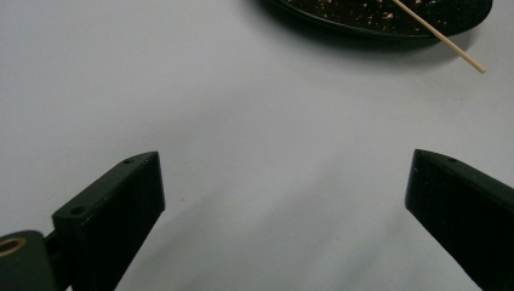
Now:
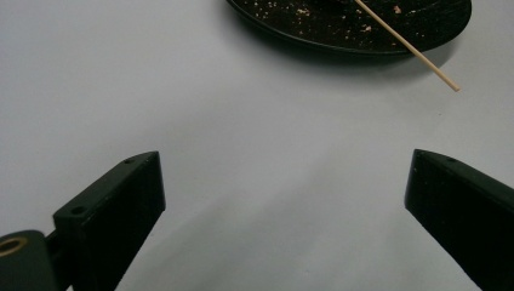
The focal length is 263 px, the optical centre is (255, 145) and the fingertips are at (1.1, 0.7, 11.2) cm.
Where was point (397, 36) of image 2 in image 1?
[421, 22]
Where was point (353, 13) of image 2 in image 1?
[374, 2]
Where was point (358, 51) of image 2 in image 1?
[383, 34]
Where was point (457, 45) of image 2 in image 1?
[477, 35]
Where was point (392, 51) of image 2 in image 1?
[416, 35]
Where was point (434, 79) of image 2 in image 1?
[458, 64]
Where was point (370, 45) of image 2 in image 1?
[393, 30]
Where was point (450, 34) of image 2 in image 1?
[472, 22]
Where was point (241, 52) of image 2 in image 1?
[264, 35]
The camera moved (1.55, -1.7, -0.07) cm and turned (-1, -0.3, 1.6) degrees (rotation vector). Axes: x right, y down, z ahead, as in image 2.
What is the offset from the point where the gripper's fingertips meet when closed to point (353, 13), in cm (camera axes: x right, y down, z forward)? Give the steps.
Match in image 1: (374, 2)
Lens distortion: small
Corrected for the turn = (374, 2) rotated by (1, 0.3, -1.6) degrees = (373, -8)
Shift in y = -8 - 13 = -21 px
Pixels from centre = -8 - 145 = -153 px
Depth = (focal length * move down - pixels from centre * move ahead) / shift = (263 * (-1.7) - (-153) * (-0.07)) / (-21) = (-447.1 - 10.71) / (-21) = -457.81 / (-21) = 21.8 cm
Right of the camera = (x - centre x) * depth / focal length = (353 - 255) * 21.8 / 263 = 8.1 cm
Down from the camera = (y - centre y) * depth / focal length = (13 - 145) * 21.8 / 263 = -10.9 cm
Offset = (right, down, depth) - fingertips = (8.1, -10.9, 21.8) - (1.1, 0.7, 11.2) = (7.0, -11.6, 10.6) cm
Between the fingers? no
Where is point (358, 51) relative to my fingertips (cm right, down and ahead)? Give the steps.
Match in image 1: (383, 34)
Lens distortion: small
Corrected for the turn = (383, 34) rotated by (1, 0.3, -1.6) degrees = (382, 25)
Shift in y = 25 - 51 = -26 px
Pixels from centre = 25 - 145 = -120 px
Depth = (focal length * move down - pixels from centre * move ahead) / shift = (263 * (-1.7) - (-120) * (-0.07)) / (-26) = (-447.1 - 8.4) / (-26) = -455.5 / (-26) = 17.5 cm
Right of the camera = (x - centre x) * depth / focal length = (358 - 255) * 17.5 / 263 = 6.9 cm
Down from the camera = (y - centre y) * depth / focal length = (51 - 145) * 17.5 / 263 = -6.3 cm
Offset = (right, down, depth) - fingertips = (6.9, -6.3, 17.5) - (1.1, 0.7, 11.2) = (5.8, -7.0, 6.3) cm
Between the fingers? no
